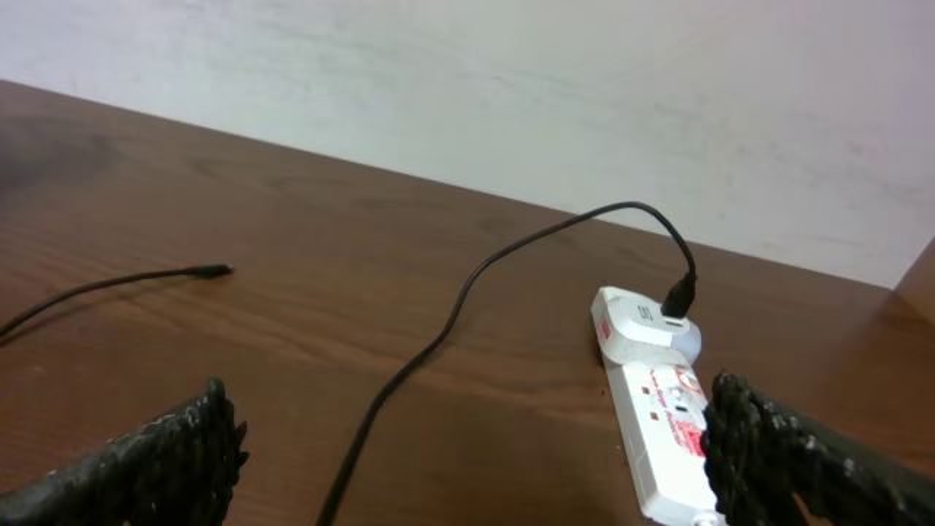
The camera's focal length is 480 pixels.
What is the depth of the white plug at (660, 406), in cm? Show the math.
Real span ≈ 5.9 cm
Opposite edges: (619, 417), (702, 396)
Span in pixels = √((702 − 619)² + (417 − 396)²) = 86 px
Depth = focal length × real span ÷ span in pixels = 480 × 5.9 ÷ 86 = 32.9 cm
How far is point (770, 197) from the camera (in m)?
0.593
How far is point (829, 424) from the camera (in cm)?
36.3
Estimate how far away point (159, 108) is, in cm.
59.8
